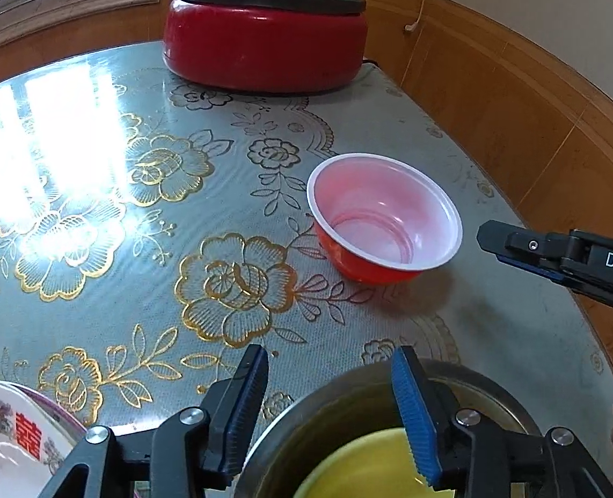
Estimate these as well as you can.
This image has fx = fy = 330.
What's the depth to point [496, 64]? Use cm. 90.8 cm from the camera.
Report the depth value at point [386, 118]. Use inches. 17.2 in.
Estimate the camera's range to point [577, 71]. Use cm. That's 62.9 cm.
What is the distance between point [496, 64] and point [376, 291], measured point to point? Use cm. approx 115.0 cm
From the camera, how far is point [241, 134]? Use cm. Depth: 34.8 cm.
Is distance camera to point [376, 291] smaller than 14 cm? no
